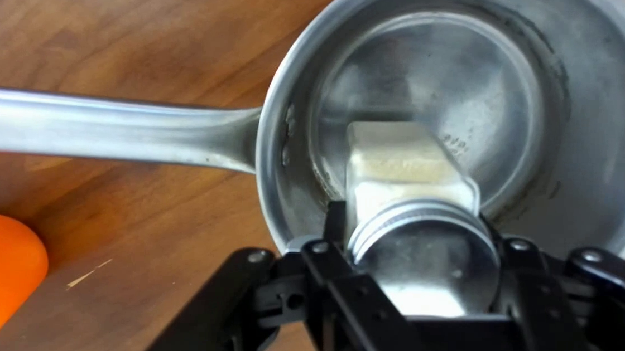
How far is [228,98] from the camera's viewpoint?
232mm

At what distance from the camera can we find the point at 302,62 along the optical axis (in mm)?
144

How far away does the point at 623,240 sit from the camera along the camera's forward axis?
15.9cm

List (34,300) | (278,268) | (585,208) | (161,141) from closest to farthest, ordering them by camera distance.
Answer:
(278,268) < (161,141) < (585,208) < (34,300)

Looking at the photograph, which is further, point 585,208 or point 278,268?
point 585,208

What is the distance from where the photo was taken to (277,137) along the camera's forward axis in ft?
0.518

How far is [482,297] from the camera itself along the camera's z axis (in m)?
0.134

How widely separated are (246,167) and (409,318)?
9.3 cm

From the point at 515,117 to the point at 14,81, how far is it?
28.0cm

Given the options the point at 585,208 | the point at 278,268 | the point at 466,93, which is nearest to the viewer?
the point at 278,268

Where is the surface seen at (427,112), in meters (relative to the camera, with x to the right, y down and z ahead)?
(0.063, -0.035, 0.222)

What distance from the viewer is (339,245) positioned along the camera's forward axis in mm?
129

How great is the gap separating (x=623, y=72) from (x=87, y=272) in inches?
12.36

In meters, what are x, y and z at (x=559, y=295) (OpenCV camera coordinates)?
(0.057, 0.028, 0.093)

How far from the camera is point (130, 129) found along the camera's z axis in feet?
0.501

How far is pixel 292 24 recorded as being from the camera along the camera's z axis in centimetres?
21.6

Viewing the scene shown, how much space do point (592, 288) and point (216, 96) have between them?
19.4 cm

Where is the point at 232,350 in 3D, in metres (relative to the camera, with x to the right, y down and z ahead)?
(-0.018, 0.041, 0.096)

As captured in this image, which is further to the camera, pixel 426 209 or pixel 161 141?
pixel 161 141

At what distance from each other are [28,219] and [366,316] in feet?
0.869

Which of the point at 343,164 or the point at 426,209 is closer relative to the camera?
the point at 426,209

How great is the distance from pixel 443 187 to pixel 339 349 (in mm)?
75

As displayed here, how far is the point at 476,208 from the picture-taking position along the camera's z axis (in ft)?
0.485
